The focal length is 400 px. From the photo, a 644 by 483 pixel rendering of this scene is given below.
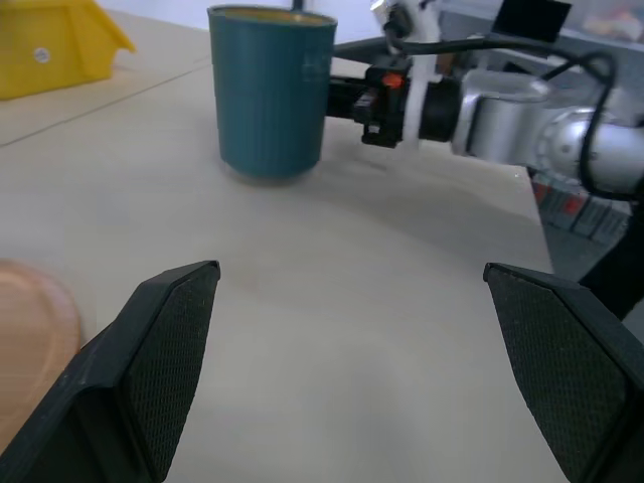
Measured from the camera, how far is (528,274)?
87 mm

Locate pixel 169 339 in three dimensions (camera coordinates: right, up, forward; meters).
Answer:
(-0.027, -0.018, 0.071)

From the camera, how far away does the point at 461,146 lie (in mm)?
292

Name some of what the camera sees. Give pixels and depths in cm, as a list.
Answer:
- mug (271,92): 24.7 cm

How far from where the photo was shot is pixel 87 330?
0.561ft

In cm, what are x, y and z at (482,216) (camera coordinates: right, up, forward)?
(12.1, 1.9, 29.8)

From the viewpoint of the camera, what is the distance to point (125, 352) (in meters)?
0.06

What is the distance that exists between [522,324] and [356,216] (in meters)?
0.19

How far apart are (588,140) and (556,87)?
0.168 ft

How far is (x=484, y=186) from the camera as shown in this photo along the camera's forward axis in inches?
13.35

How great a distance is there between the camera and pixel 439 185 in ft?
1.07

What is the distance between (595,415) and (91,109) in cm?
42.7

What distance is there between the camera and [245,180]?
29.0cm

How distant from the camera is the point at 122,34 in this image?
414 mm

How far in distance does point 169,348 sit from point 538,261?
0.839 ft

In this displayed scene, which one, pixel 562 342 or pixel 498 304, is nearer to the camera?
pixel 562 342

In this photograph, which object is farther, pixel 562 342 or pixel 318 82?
pixel 318 82

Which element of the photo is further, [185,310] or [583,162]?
[583,162]
